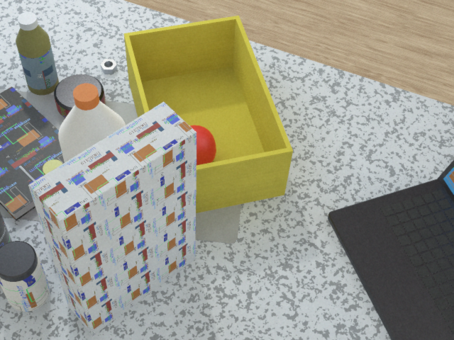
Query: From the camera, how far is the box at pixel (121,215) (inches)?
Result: The camera is 33.2 inches from the box at pixel (121,215).
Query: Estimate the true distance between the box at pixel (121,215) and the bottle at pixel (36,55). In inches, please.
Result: Around 18.3 inches, point to point.
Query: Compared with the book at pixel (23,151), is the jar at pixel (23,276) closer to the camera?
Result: Yes
